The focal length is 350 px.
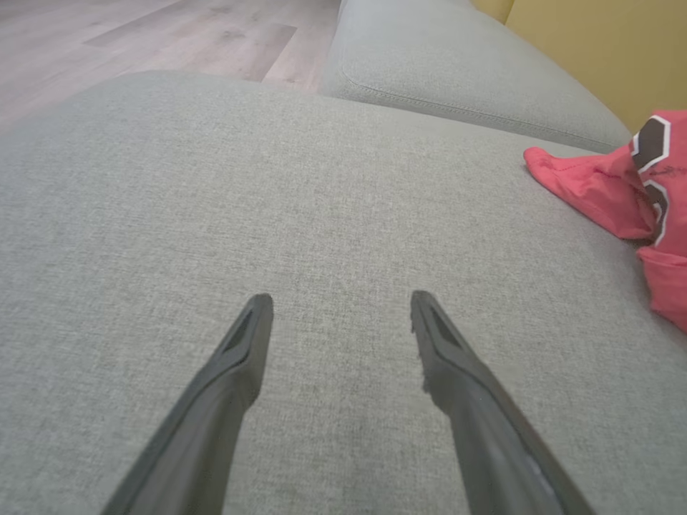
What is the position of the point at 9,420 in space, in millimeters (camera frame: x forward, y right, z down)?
(114, -118, 57)

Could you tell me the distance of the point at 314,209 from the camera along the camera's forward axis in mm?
211

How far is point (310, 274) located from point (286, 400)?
0.064 metres

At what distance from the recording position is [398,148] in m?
0.287

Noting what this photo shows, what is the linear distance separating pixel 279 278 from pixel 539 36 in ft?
4.239

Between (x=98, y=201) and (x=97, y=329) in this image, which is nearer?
(x=97, y=329)

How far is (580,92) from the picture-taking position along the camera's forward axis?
659 mm

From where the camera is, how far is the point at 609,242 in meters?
0.236

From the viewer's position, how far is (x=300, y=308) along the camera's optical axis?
6.36 inches

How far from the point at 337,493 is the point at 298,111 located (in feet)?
0.963

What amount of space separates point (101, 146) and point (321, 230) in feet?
0.544

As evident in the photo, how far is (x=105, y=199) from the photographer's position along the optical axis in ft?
0.636

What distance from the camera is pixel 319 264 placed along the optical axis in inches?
7.12

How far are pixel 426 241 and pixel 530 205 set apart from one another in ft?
0.330

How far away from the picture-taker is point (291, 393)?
13.5 centimetres

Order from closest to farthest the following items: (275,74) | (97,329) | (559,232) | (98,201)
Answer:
(97,329) → (98,201) → (559,232) → (275,74)

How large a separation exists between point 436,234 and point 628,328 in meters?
0.114

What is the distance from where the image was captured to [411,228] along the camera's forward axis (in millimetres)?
212

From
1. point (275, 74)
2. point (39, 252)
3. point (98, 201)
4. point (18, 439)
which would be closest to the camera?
point (18, 439)

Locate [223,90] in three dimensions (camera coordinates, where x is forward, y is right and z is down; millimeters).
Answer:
(330, -112, -156)

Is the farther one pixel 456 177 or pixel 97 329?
pixel 456 177

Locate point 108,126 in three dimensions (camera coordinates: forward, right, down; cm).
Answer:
(25.5, -17.3, -9.7)
